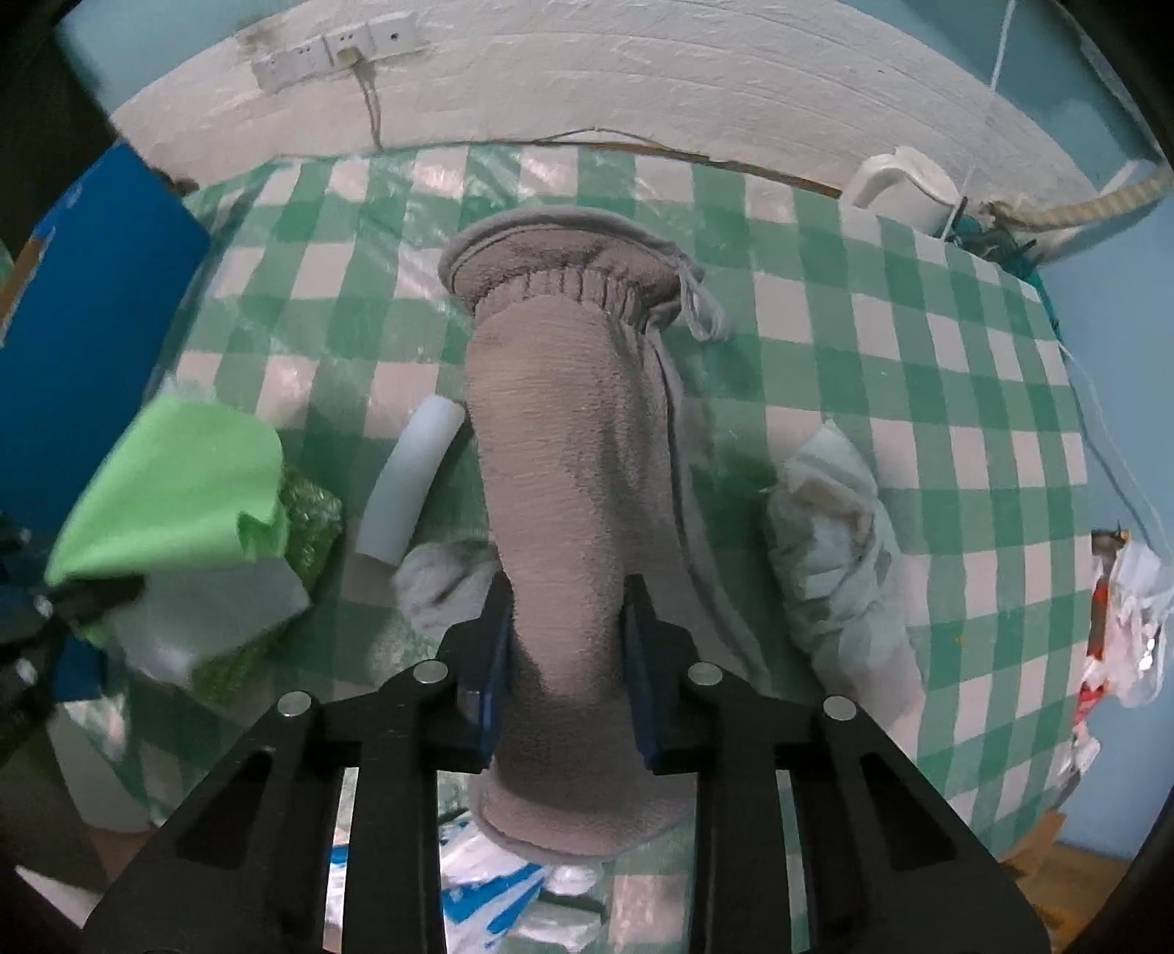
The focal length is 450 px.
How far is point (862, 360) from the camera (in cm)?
18.8
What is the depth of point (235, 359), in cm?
17.5
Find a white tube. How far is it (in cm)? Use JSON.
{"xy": [409, 472], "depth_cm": 16.7}
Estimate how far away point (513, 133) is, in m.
0.633
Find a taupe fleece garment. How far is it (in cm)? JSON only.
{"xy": [572, 379], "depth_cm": 10.9}
